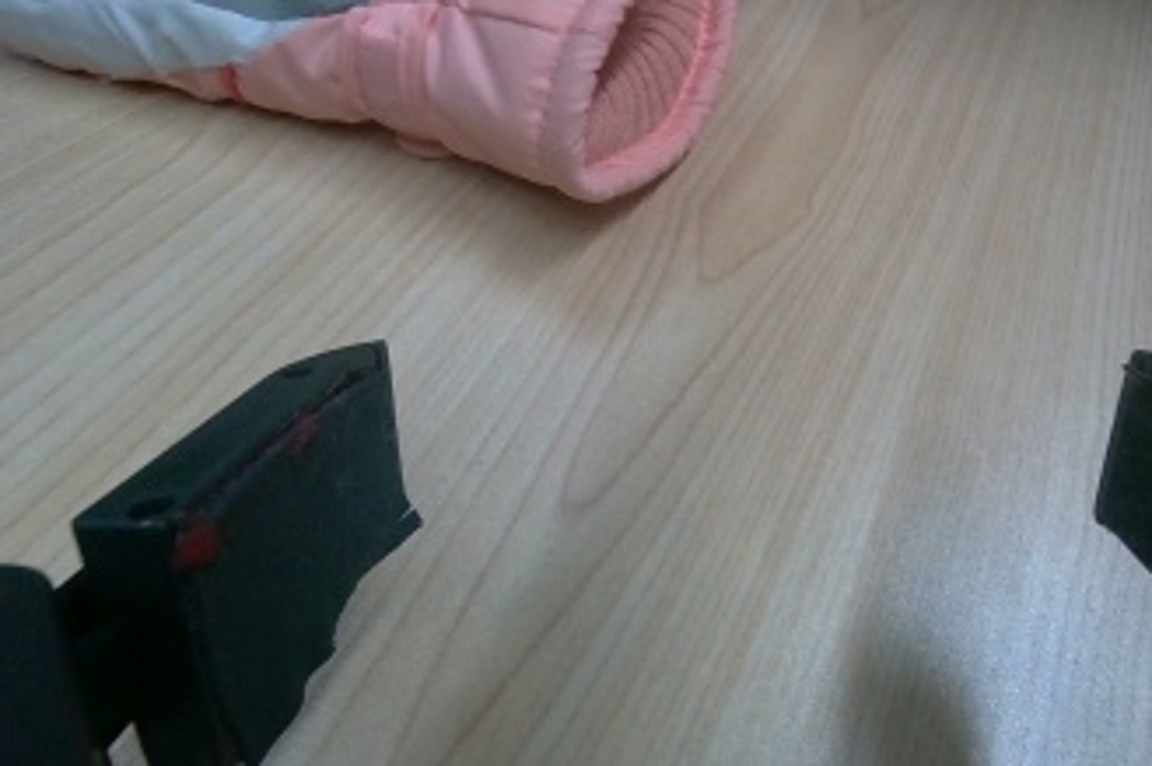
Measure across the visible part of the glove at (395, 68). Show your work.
Real size ≈ 16.8 cm
Endpoints: (64, 68), (719, 68)
Apparent size = 719 - 64 = 655 px
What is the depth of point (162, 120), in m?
0.186
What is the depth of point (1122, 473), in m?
0.088
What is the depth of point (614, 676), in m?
0.111
